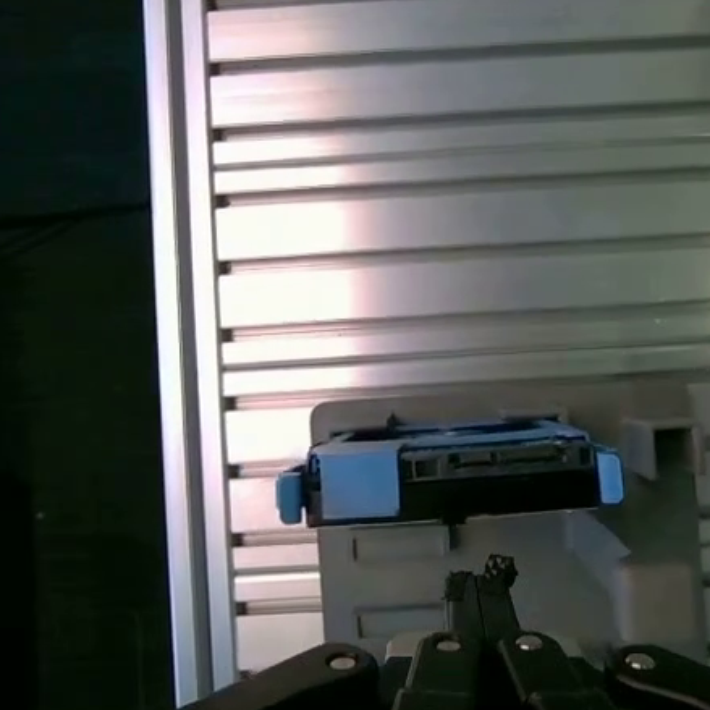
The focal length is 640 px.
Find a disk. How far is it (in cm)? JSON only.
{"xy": [455, 474], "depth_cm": 21.9}
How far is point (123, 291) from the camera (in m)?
1.19
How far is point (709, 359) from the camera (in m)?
0.37
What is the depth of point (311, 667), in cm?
10.4
